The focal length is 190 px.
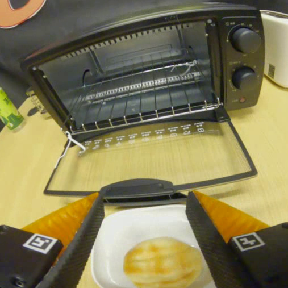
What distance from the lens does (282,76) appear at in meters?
0.26

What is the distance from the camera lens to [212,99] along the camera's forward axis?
0.842 ft

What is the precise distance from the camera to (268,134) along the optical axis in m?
0.23

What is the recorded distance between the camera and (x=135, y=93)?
337 mm

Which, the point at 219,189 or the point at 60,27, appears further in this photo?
the point at 60,27

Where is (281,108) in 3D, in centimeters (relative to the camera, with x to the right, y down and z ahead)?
(24.2, -6.6, 25.7)

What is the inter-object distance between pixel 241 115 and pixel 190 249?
247mm

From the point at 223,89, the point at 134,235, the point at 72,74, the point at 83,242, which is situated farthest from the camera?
the point at 72,74

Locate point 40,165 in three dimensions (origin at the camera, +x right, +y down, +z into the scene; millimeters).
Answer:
(-200, 52, 320)

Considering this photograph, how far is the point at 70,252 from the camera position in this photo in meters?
0.07

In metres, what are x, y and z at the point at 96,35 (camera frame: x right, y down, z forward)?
(-0.055, -0.140, 0.172)

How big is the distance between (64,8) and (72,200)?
0.65 m

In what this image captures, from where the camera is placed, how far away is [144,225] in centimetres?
18.9

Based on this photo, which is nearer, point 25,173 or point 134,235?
point 134,235

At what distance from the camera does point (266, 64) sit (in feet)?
0.94

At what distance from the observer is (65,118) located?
283mm

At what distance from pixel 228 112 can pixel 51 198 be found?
33.3cm

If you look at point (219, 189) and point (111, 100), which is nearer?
point (219, 189)

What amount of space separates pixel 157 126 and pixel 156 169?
0.10m

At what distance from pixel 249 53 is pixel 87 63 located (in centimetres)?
34.5

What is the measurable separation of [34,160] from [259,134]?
0.41m

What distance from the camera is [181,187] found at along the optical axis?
175 millimetres

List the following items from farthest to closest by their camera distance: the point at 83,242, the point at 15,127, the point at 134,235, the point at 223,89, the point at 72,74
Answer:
1. the point at 15,127
2. the point at 72,74
3. the point at 223,89
4. the point at 134,235
5. the point at 83,242
